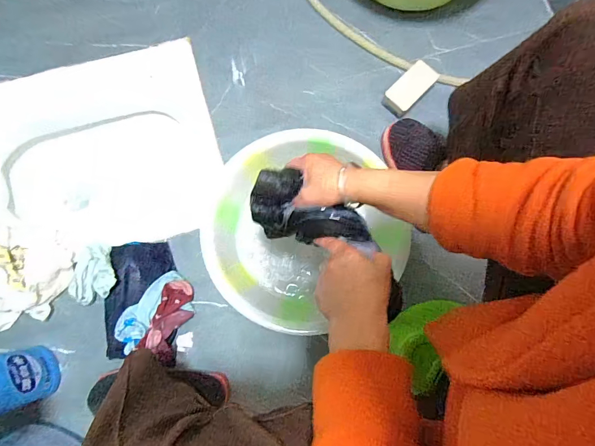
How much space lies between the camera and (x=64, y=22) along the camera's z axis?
0.841 m

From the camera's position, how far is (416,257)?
0.730 meters

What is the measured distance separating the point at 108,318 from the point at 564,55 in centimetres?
76.6

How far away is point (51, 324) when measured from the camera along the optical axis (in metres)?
0.673

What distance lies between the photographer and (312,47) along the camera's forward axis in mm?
814

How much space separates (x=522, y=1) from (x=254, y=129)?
700mm

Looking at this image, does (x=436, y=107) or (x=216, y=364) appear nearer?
(x=216, y=364)

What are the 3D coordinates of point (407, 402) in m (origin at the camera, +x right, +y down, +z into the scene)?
(0.087, 0.141, 0.279)

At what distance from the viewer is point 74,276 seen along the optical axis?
0.683 m

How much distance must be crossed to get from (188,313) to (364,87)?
1.999 ft

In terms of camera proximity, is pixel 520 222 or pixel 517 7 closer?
pixel 520 222

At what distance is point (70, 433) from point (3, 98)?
70.6 centimetres

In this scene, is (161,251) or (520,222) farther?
(161,251)

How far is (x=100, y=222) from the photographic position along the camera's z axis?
898 millimetres

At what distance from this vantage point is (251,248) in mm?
688

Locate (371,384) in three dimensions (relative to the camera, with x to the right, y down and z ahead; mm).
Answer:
(61, 133, 290)

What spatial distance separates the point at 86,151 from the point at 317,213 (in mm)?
752

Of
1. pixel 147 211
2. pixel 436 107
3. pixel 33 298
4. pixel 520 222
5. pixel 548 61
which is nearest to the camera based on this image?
pixel 520 222

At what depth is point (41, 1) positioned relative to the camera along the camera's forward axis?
830 mm

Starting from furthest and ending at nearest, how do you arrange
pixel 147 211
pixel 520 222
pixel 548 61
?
pixel 147 211 > pixel 548 61 > pixel 520 222

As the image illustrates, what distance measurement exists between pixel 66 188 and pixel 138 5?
48.3 cm

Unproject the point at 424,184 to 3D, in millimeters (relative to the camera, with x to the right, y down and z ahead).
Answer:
(139, -42, 387)

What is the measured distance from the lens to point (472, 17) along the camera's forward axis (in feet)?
2.702
